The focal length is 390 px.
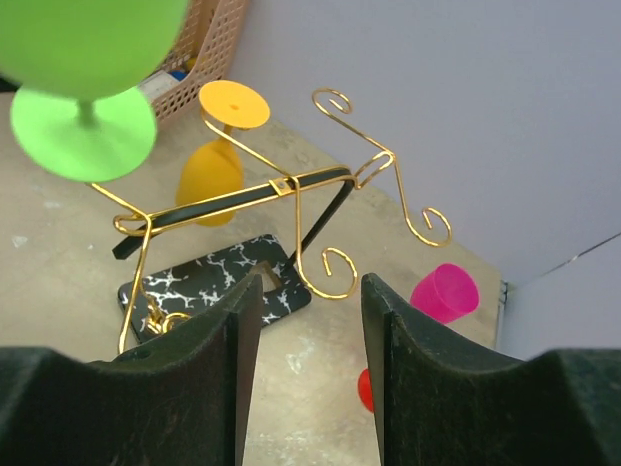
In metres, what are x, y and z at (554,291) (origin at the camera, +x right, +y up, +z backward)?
(0.502, -0.120, -0.792)

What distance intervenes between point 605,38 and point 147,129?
0.661 metres

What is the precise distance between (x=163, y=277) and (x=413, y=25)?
57.0cm

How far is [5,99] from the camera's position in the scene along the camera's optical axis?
0.631m

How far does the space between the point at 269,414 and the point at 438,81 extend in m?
0.615

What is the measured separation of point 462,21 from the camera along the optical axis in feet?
2.052

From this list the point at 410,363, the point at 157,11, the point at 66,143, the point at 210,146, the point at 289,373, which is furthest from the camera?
the point at 289,373

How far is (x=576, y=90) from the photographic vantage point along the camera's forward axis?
623mm

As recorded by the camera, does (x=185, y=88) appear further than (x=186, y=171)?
Yes

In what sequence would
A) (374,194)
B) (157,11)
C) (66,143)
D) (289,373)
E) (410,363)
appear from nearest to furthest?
(410,363), (157,11), (66,143), (289,373), (374,194)

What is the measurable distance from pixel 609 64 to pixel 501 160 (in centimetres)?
21.4

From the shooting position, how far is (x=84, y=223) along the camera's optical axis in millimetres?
575

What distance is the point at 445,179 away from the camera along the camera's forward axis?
816 mm

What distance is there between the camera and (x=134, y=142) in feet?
0.776

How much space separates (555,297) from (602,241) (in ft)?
0.466

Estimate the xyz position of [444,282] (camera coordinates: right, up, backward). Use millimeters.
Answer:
(212, -78, -617)

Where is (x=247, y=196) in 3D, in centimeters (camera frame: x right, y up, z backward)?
(-5.8, 3.3, -36.3)

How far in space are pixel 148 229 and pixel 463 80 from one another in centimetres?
60.5

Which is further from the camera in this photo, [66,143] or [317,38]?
[317,38]

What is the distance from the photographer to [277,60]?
791mm

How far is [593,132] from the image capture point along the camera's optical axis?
2.135 feet

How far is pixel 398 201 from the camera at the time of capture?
89.2 cm

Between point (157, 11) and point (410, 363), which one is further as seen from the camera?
point (157, 11)
